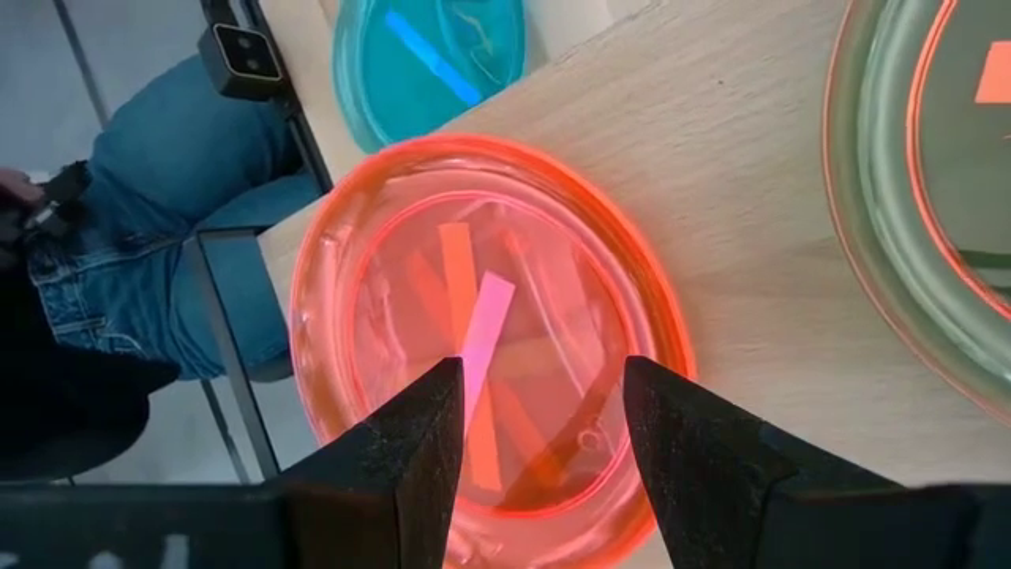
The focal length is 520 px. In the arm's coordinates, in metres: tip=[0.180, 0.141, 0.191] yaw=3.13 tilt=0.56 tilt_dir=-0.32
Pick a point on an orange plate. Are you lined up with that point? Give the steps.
Orange plate: at (473, 348)
Spot straight below the gripper: (622, 324)
Gap right in the picture ~ -0.053 m
Gap up in the picture ~ -0.017 m
Picture right, in the arm's axes = (cos(yaw), sin(yaw)) = (cos(3.13), sin(3.13)) = (-1.000, 0.012)
Picture up, in the arm's axes = (-sin(yaw), cos(yaw)) = (-0.012, -1.000)
Move = gap right * picture right + gap up * picture up = -0.053 * (-1.000, 0.012) + (-0.017) * (-0.012, -1.000) = (0.053, 0.016) m
Goal = tip + move = (0.180, 0.141) + (0.053, 0.016) = (0.233, 0.157) m
Distance to move = sqrt(0.053**2 + 0.016**2) = 0.055 m
Lined up (within 0.02 m)? 0.055 >= 0.02, so no
